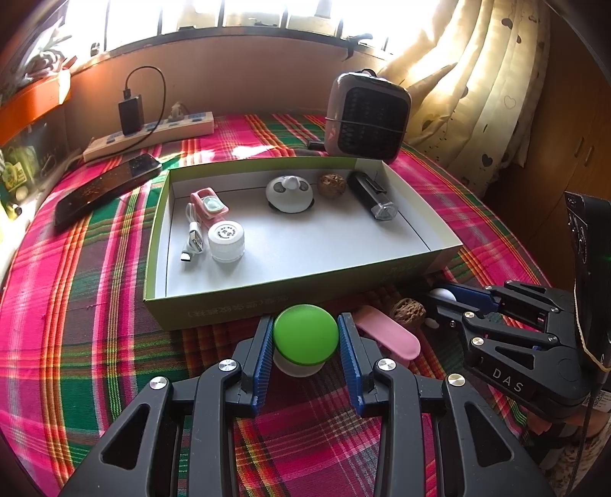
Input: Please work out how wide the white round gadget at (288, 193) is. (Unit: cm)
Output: 4.4
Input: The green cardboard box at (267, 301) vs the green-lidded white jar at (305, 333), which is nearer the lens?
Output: green-lidded white jar
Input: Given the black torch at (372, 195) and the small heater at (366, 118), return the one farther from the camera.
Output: small heater
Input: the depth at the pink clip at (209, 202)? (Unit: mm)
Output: 177
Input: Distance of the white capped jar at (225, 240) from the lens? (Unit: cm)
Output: 15.6
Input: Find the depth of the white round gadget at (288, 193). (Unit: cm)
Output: 20.9
